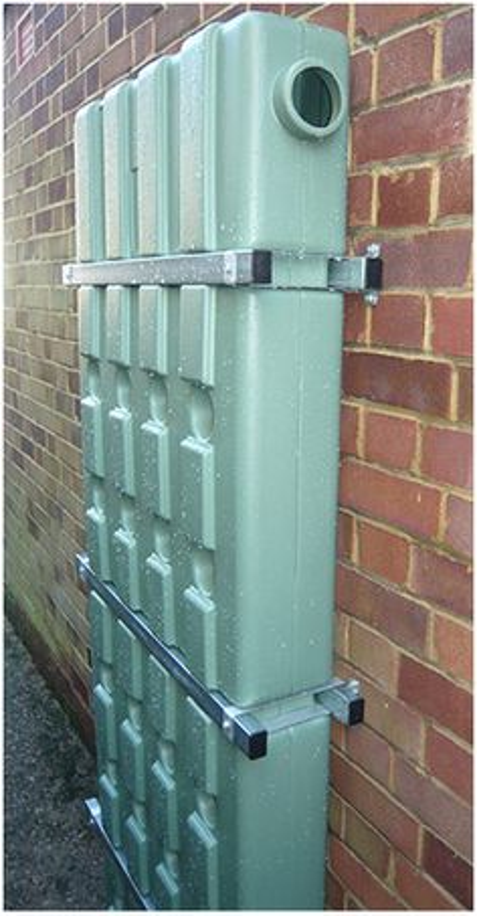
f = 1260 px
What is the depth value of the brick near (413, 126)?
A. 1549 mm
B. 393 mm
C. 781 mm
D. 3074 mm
A
